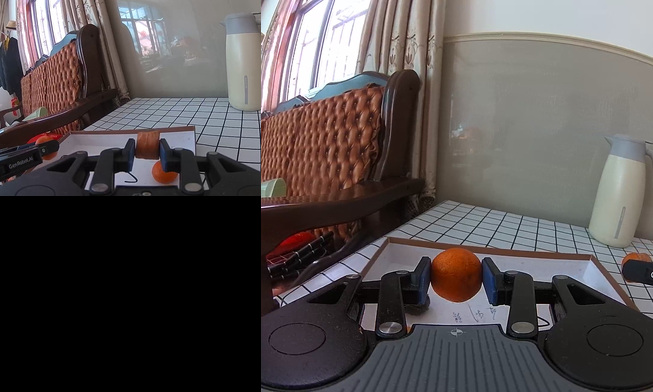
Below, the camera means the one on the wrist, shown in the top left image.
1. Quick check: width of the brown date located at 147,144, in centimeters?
1.8cm.
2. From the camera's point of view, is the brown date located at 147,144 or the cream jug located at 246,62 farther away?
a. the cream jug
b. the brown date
a.
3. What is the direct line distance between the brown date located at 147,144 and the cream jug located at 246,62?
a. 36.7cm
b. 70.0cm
a.
